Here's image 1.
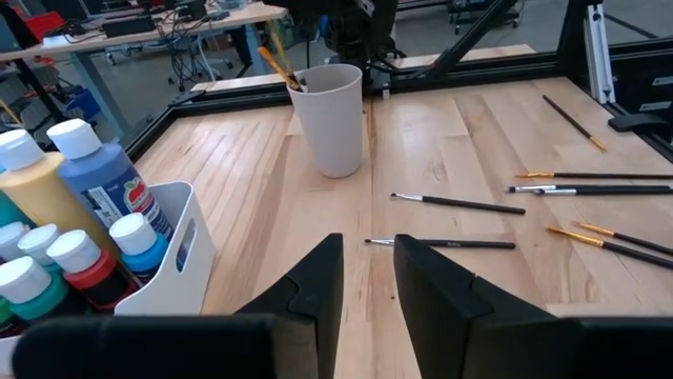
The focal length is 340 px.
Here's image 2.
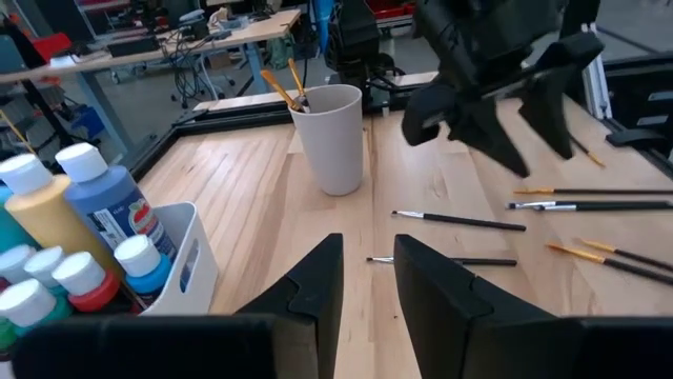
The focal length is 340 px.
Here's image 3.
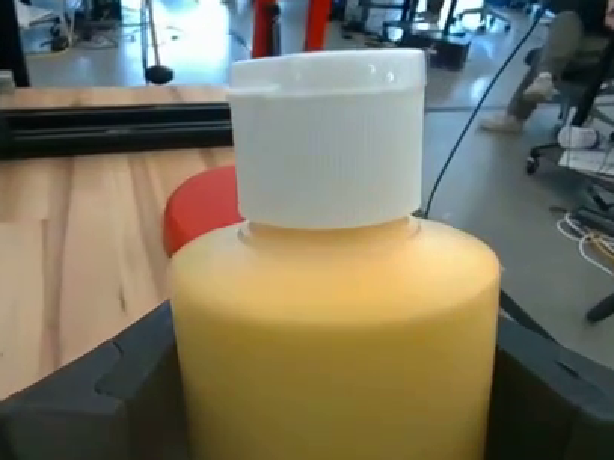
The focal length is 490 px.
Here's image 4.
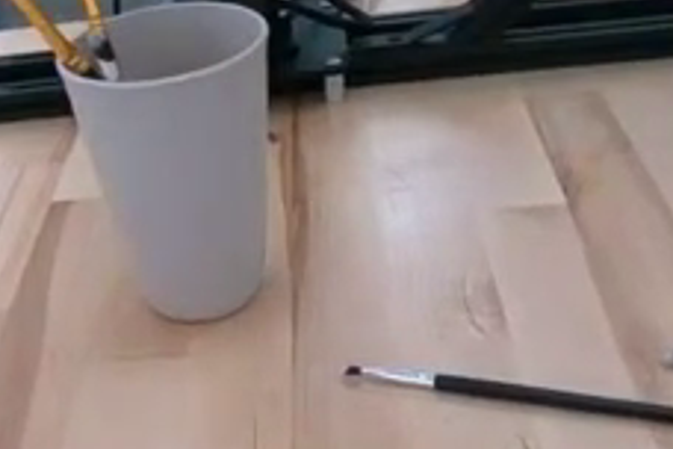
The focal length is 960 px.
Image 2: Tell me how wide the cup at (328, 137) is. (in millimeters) 70 millimeters or so.
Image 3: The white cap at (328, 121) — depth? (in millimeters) It's about 65 millimeters away.
